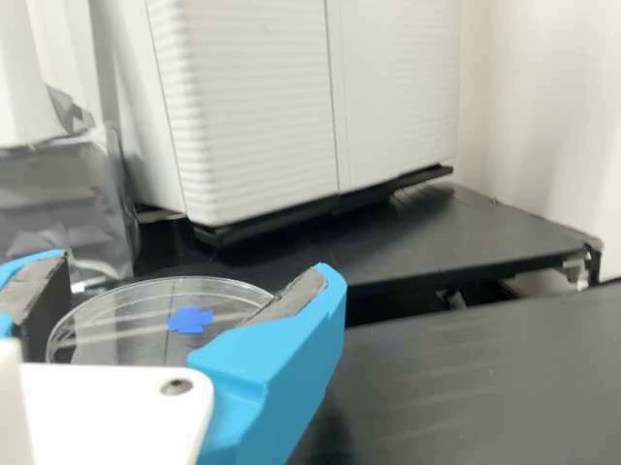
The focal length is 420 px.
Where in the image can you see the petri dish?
(110,332)

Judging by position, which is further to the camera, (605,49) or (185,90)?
(605,49)

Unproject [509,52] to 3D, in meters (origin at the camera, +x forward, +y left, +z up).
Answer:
(0.441, -0.201, 0.186)

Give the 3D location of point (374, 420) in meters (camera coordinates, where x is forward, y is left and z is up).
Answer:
(0.165, -0.023, -0.073)

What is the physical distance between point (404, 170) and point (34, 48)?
0.330 m

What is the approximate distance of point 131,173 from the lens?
418mm

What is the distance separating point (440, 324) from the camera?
219mm

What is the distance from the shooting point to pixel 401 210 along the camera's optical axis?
434mm

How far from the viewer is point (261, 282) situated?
0.309 m

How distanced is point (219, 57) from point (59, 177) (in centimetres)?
14.5

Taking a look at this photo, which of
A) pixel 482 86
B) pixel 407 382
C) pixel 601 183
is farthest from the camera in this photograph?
pixel 482 86

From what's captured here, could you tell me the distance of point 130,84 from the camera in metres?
0.357

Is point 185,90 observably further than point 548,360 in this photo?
Yes

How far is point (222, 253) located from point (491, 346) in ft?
0.788

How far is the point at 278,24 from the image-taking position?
0.314 meters

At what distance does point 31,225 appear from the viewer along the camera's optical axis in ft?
1.031

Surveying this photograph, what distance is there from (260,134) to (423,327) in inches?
7.44

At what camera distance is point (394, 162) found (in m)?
0.424
